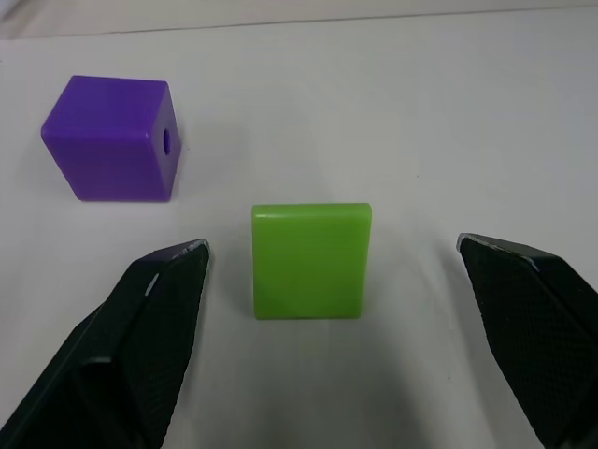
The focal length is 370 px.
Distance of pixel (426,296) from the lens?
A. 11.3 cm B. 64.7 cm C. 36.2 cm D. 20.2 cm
A.
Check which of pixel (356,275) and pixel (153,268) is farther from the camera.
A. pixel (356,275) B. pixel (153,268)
A.
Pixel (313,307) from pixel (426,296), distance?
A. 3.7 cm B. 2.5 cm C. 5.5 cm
A.
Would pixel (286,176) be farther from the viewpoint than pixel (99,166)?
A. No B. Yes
B.
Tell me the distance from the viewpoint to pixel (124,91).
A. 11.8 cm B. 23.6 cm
A.
